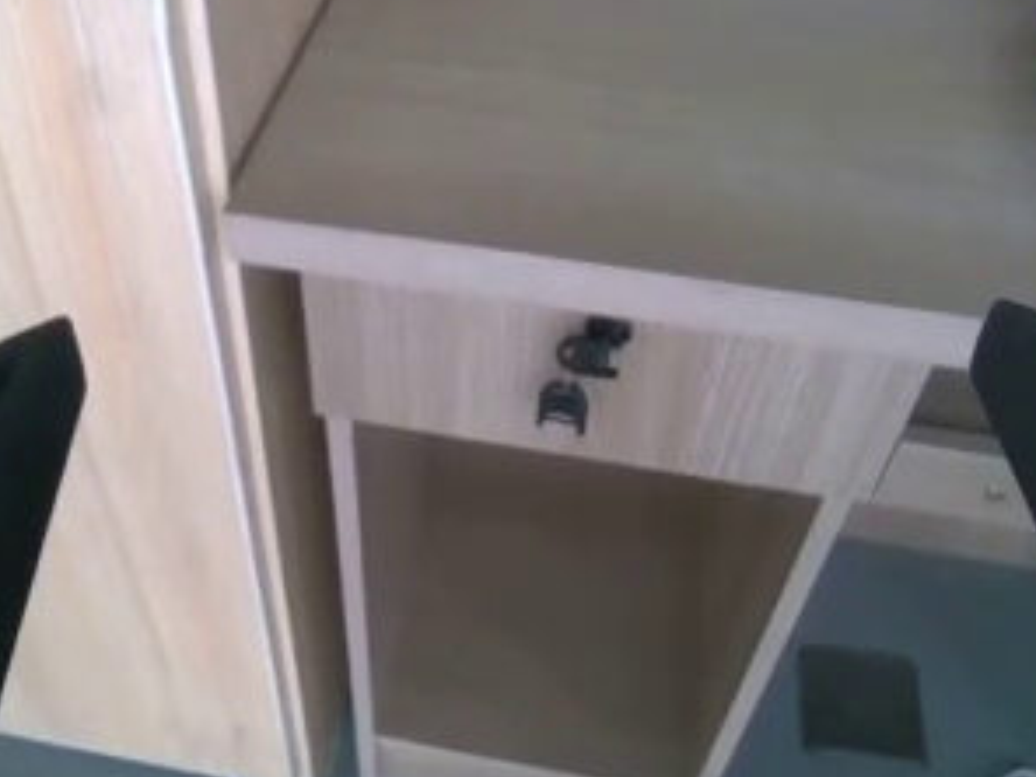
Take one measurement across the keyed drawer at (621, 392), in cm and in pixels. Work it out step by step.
True span ≈ 27.7 cm
Edges: (314, 348), (896, 432)
Span in the image = √((896 − 314)² + (432 − 348)²) = 588 px
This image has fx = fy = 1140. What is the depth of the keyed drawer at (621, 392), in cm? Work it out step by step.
Depth = focal length × true span ÷ span in the image = 1140 × 27.7 ÷ 588 = 53.7 cm
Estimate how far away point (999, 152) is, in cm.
52.6
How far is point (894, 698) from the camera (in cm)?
103.5
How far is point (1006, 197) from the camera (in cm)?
50.7
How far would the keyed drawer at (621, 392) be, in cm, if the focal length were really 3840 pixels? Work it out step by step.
Depth = focal length × true span ÷ span in the image = 3840 × 27.7 ÷ 588 = 180.9 cm
